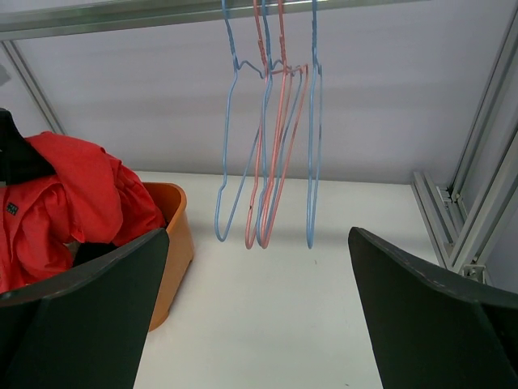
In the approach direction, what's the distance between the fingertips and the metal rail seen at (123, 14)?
34.5 cm
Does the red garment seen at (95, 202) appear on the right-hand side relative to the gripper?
no
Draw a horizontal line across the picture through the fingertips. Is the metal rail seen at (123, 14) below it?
no
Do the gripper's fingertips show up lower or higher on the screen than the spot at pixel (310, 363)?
higher
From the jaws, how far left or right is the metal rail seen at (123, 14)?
left by 17.0 cm
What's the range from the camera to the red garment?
47.3 cm
